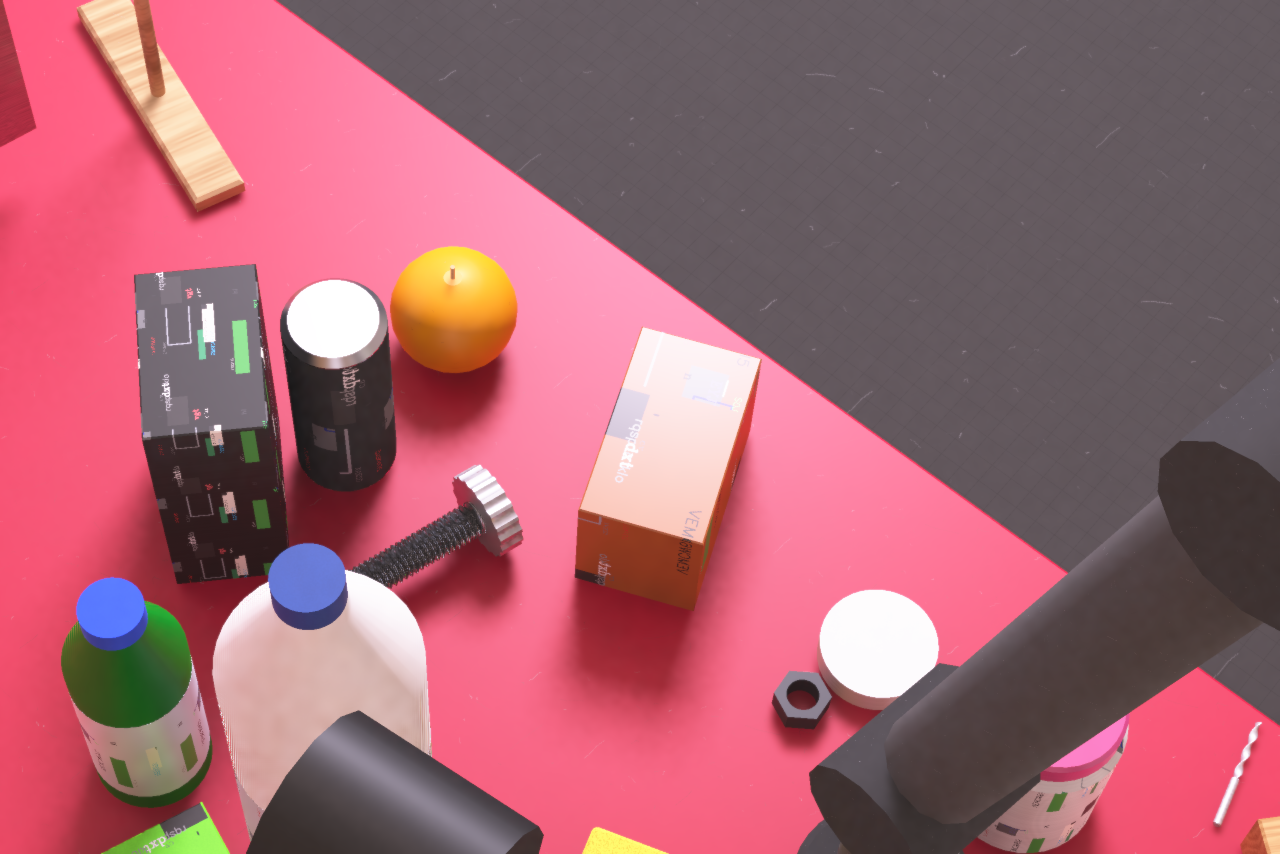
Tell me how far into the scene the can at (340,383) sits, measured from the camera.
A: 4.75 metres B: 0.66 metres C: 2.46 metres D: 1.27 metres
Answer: D
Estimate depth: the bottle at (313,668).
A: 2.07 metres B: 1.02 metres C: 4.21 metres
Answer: B
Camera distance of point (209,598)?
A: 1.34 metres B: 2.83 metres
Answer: A
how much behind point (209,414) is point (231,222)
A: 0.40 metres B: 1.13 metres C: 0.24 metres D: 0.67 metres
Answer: C
